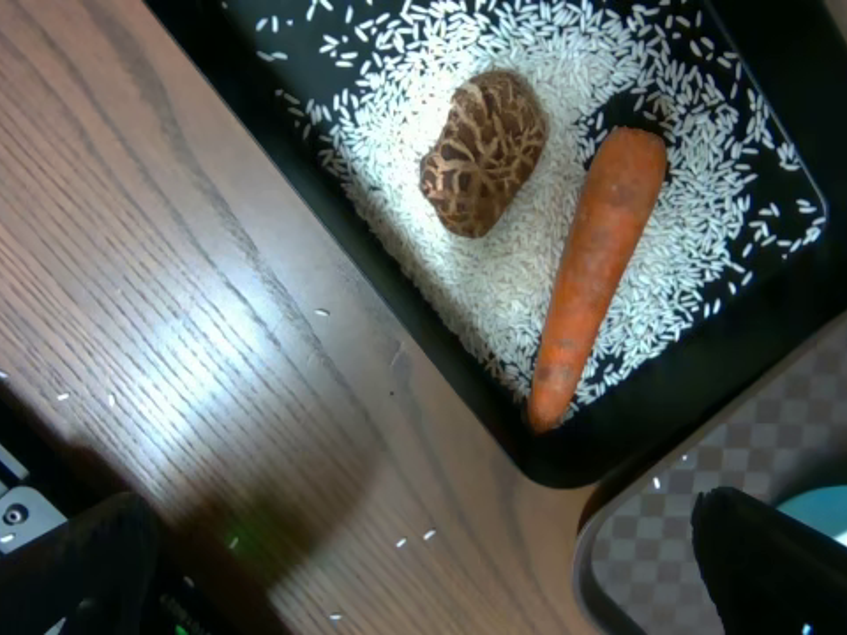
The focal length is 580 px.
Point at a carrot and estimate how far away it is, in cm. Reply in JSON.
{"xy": [627, 168], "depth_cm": 22.1}
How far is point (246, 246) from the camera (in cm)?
25.3
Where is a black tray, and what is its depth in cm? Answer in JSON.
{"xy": [627, 429], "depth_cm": 26.1}
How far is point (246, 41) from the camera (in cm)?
23.4
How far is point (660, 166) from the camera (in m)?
0.223
